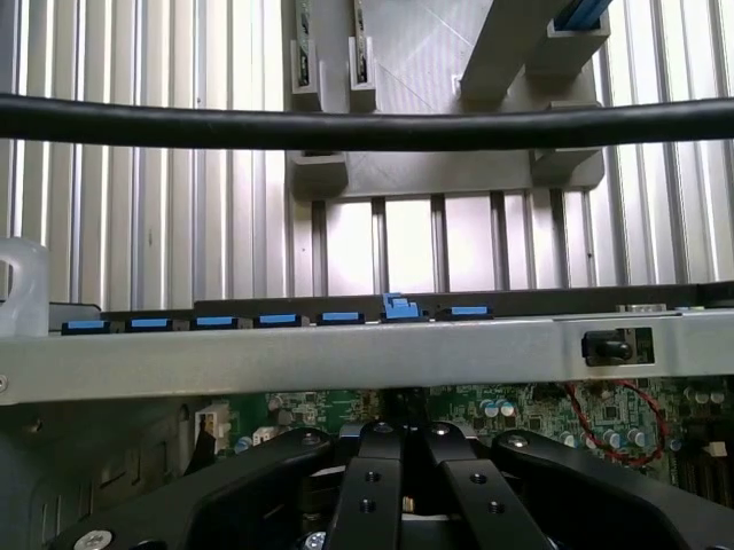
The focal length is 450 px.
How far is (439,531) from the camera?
8.0 cm

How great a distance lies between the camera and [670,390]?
10.57 inches

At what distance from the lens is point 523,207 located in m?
0.300

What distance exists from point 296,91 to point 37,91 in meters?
0.181

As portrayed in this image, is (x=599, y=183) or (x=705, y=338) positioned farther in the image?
(x=599, y=183)

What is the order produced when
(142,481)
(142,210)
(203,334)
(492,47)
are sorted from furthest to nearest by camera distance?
1. (142,210)
2. (492,47)
3. (142,481)
4. (203,334)

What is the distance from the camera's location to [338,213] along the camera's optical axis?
298mm

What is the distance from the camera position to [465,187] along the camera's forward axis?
29.7 cm

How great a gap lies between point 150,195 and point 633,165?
32.5 centimetres

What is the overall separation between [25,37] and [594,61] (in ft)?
1.285

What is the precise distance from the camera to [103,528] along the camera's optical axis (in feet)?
0.239

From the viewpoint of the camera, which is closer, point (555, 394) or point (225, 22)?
point (555, 394)

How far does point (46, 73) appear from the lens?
302 mm

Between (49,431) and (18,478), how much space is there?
15 mm

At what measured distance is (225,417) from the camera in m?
0.260

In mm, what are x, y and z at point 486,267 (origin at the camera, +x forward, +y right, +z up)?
(296, 79, 8)

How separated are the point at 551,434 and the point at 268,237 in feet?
0.694

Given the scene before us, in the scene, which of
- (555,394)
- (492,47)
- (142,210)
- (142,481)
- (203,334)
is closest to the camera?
(203,334)

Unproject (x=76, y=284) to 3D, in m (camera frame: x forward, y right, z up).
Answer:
(0.287, -0.186, -0.003)

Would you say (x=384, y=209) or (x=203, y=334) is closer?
(x=203, y=334)

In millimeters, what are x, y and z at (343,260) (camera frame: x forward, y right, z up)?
(294, -15, 13)

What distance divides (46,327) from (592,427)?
0.278 metres

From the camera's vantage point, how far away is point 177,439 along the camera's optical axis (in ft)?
0.798
